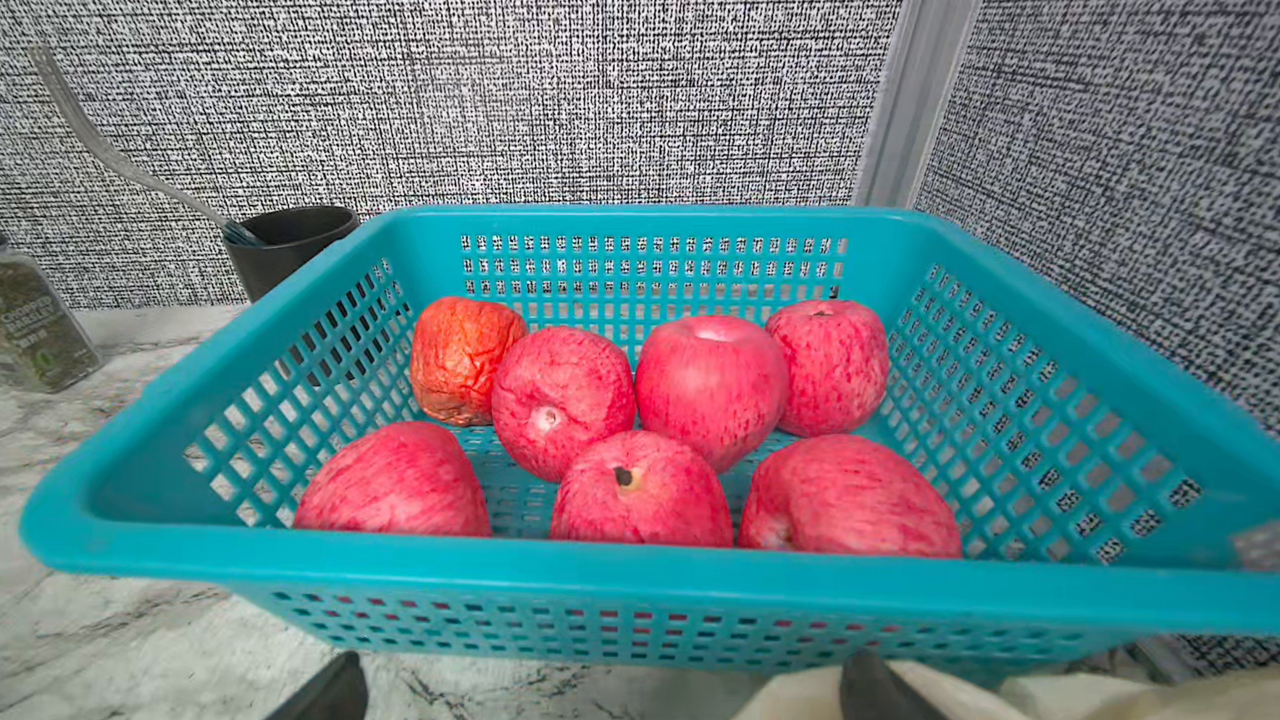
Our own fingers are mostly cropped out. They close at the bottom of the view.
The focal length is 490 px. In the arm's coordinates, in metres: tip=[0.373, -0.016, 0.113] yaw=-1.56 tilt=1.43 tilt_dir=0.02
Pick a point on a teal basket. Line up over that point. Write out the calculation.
Teal basket: pixel (634, 579)
Spot straight below the gripper: below the picture
Error right in the picture ~ 0.006 m
Error up in the picture ~ 0.021 m
Picture right, in the arm's axes = (cos(yaw), sin(yaw)) = (cos(-1.56), sin(-1.56)) = (0.011, -1.000)
Picture up, in the arm's axes = (-sin(yaw), cos(yaw)) = (1.000, 0.011)
Move = error right * picture right + error up * picture up = 0.006 * (0.011, -1.000) + 0.021 * (1.000, 0.011) = (0.021, -0.006) m
Target = tip + move = (0.373, -0.016) + (0.021, -0.006) = (0.394, -0.022) m
Distance to move = sqrt(0.021**2 + (-0.006)**2) = 0.022 m
Lined up before moving (within 0.02 m)? 0.022 >= 0.02, so no
